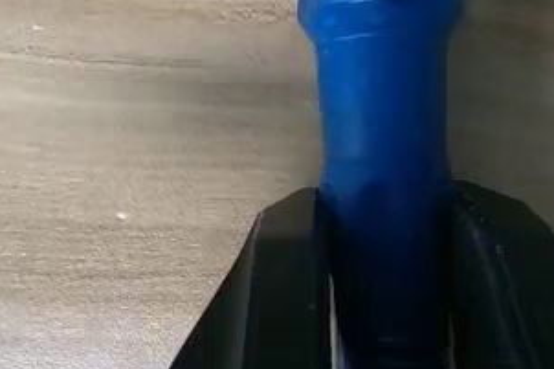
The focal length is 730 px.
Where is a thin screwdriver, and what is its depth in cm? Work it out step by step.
Location: (378, 87)
Endpoints: (321, 182), (450, 182)
Size in the image = 450 - 321 = 129 px
True size ≈ 1.6 cm
Depth = focal length × true size / size in the image = 730 × 1.6 / 129 = 9.1 cm
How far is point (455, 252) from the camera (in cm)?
8.5
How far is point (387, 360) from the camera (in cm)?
8.8
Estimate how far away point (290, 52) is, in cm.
11.3
